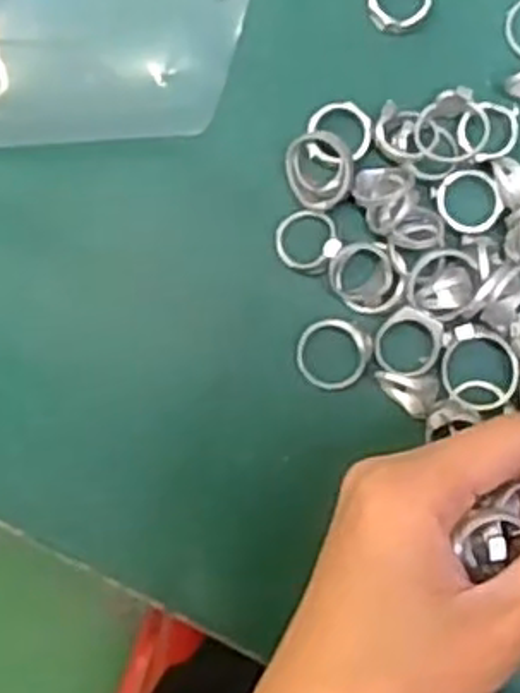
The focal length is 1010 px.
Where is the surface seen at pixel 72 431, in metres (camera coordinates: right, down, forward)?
(-0.059, 0.026, 0.342)

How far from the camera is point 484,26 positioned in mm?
334

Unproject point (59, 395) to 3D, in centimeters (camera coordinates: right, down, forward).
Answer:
(-6.4, 1.5, 34.1)

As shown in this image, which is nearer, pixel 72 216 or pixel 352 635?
pixel 352 635

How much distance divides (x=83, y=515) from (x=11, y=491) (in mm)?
24

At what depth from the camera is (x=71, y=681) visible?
1090mm

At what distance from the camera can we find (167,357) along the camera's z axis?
34.3 cm

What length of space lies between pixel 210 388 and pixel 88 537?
0.060 metres

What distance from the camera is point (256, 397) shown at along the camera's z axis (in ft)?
1.118

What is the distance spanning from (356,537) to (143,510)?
0.102 m

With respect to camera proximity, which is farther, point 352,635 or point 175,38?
point 175,38

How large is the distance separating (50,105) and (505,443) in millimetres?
187

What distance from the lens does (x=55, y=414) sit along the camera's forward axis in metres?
0.341

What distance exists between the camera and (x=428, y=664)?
254 mm

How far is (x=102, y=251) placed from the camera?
34.1cm

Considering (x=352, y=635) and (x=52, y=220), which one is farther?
(x=52, y=220)

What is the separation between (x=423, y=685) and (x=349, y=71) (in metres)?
0.194

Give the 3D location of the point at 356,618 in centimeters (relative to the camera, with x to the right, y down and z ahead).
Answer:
(2.4, 6.5, 25.5)

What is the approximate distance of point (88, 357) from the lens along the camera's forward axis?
34.2 centimetres

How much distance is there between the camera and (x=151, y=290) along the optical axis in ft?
1.123

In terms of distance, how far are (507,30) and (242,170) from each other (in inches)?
4.11
